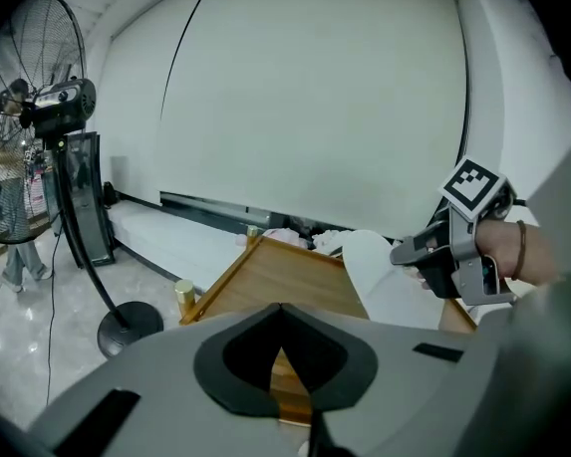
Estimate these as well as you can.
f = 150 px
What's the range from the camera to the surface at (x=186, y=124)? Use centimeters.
63.9 centimeters
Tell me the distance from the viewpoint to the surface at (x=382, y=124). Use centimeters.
54.2 centimeters
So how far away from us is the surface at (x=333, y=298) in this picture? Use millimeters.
268 millimeters
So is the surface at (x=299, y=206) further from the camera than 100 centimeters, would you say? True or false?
false
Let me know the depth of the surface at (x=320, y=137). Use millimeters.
610 millimeters
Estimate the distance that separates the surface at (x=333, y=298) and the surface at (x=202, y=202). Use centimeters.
119.9 centimeters
